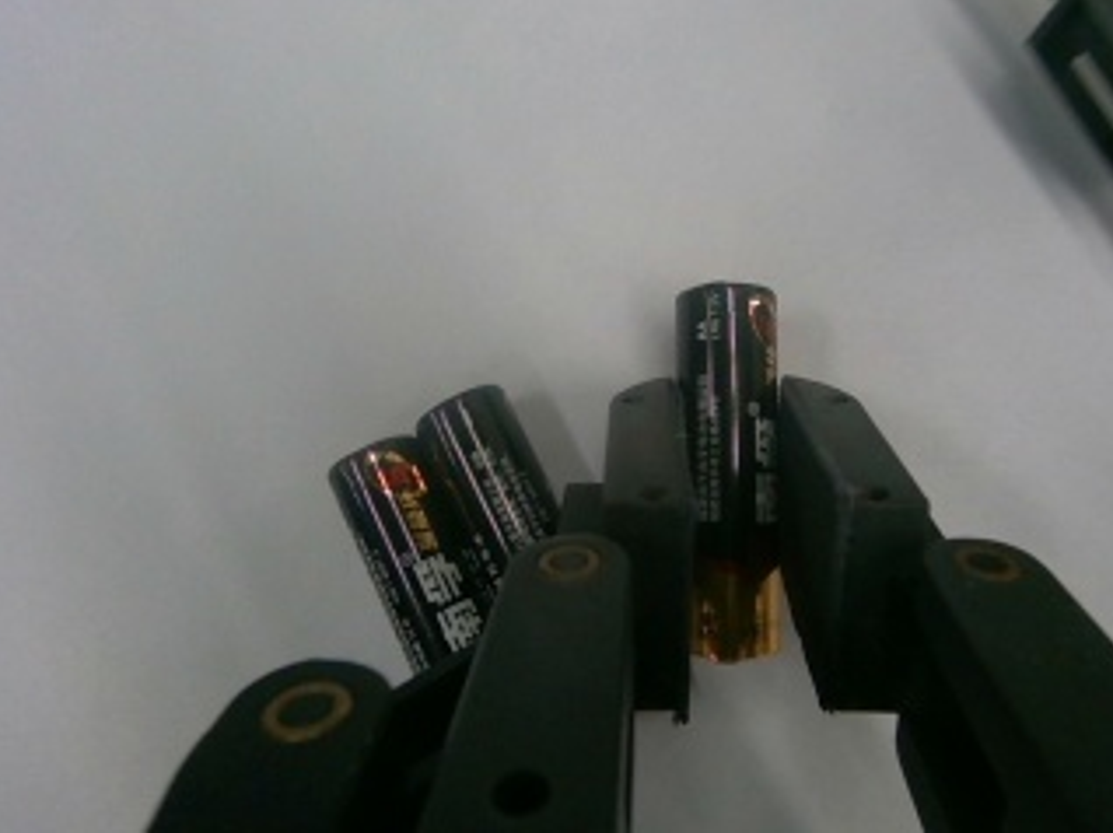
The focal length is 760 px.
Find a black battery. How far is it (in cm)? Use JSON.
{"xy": [470, 432], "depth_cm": 10.4}
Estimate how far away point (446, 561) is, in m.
0.102
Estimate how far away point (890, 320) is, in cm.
11.9
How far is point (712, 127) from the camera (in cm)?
12.5
